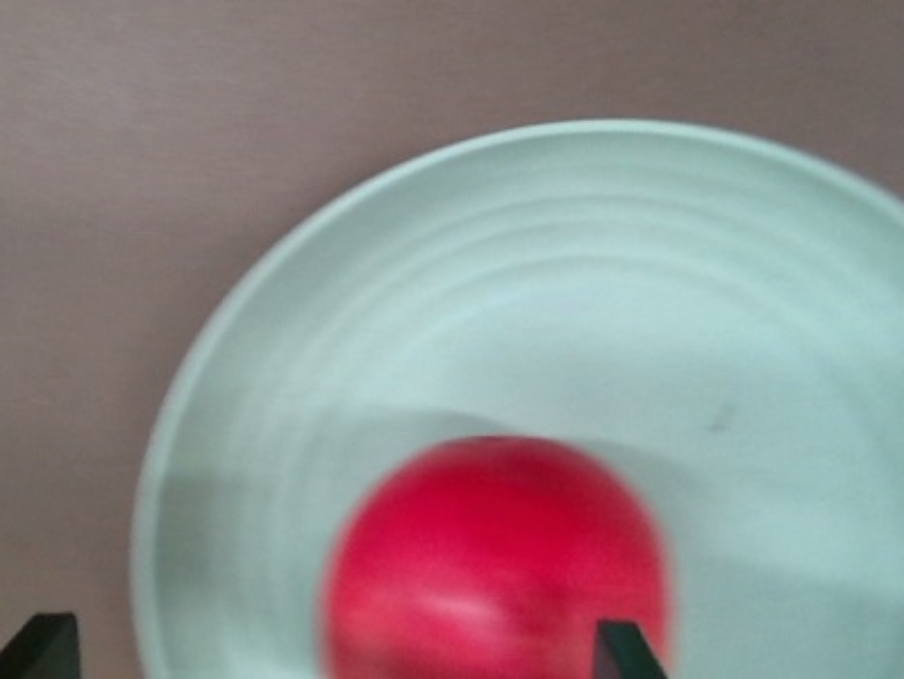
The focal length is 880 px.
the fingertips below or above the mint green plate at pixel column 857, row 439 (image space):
below
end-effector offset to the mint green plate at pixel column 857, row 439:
right: 4.8 inches, up: 1.0 inches, forward: 2.0 inches
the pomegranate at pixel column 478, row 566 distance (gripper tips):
1.2 inches
